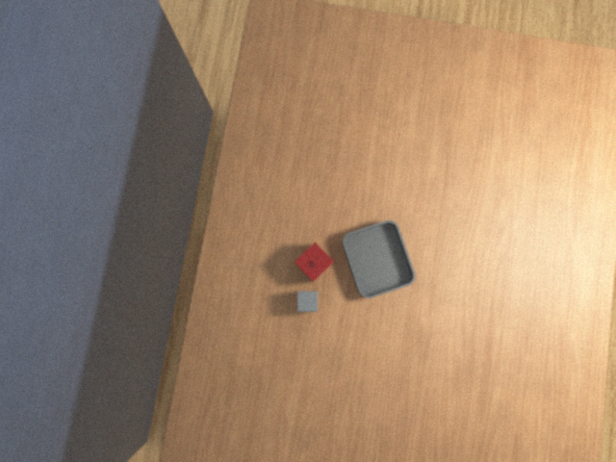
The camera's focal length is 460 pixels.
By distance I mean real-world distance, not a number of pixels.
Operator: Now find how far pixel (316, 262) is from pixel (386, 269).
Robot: 6.3 in
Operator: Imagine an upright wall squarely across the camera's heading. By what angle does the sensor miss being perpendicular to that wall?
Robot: 7 deg
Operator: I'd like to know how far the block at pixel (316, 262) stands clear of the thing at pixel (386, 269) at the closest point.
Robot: 1.3 in
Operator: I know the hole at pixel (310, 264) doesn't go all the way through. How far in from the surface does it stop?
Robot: 0.2 in
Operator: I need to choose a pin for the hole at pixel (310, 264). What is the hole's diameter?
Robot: 0.6 in
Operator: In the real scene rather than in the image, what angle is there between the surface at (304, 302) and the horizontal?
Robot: 0 deg
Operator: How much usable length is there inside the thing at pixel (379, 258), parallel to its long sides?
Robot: 5.4 in
